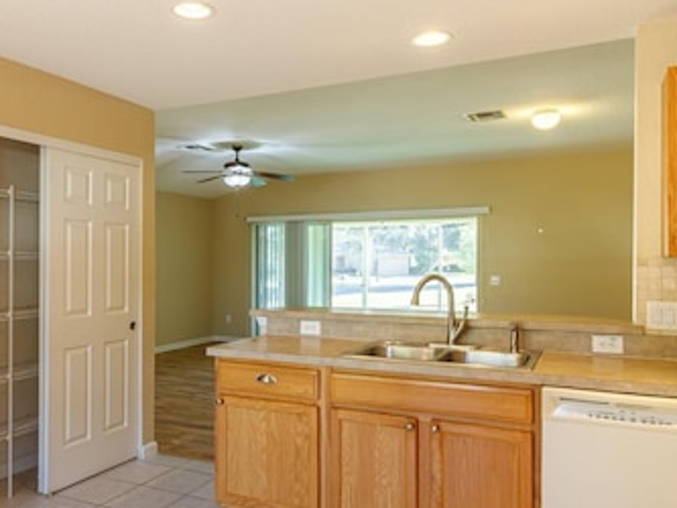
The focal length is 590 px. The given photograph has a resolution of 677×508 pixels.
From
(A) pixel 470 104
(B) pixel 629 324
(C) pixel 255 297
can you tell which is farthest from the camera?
(C) pixel 255 297

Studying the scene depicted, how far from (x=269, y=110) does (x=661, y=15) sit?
277 cm

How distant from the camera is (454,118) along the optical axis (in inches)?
204

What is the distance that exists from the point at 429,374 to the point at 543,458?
516mm

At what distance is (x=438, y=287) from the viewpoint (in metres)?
7.76

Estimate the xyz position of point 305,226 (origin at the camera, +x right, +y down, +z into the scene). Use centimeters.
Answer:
(-51, -40, 869)

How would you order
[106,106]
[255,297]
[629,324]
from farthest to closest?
[255,297] → [106,106] → [629,324]

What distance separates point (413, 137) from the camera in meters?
5.91

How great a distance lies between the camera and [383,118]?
5.10 metres

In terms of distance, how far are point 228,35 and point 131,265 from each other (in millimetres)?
1746

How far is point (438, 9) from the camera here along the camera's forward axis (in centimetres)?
249

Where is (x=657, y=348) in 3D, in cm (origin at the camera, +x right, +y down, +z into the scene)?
(136, 41, 268)

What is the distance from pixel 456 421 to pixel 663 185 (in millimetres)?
1348

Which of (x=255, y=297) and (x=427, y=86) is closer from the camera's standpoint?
(x=427, y=86)

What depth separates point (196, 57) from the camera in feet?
9.81

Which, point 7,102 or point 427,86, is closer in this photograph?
point 7,102

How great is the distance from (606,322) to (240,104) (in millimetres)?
2871

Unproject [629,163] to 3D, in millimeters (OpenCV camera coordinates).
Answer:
(3224, -1013, 6964)

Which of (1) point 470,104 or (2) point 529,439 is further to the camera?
(1) point 470,104

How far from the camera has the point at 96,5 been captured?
2347 mm

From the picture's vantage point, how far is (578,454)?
88.6 inches

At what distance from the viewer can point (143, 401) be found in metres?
3.88

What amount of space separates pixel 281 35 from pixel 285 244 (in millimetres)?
6234
